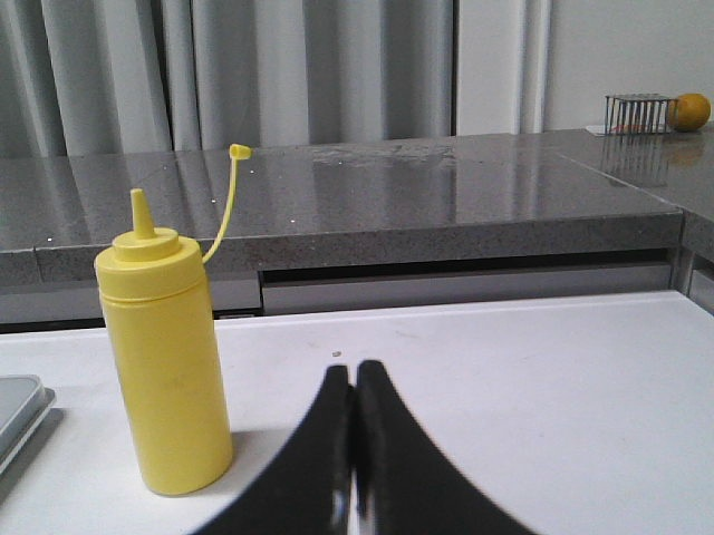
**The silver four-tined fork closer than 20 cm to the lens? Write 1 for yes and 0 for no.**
No silver four-tined fork visible

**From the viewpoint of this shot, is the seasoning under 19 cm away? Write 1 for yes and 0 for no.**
0

